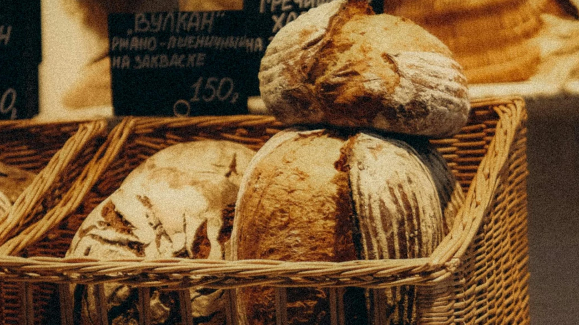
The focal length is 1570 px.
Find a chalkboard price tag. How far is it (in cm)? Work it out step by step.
Location: (182, 63)
Endpoints: (111, 61), (259, 63)
Apparent size = sqrt((259 - 111)^2 + (63 - 61)^2) = 148 px
Actual size ≈ 16.7 cm
Depth = focal length * actual size / apparent size = 1570 * 16.7 / 148 = 177.2 cm
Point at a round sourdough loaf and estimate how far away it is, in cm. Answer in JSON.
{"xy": [336, 229], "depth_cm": 134.8}
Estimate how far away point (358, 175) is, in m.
1.334
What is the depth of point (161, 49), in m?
1.772
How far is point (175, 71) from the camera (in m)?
1.773
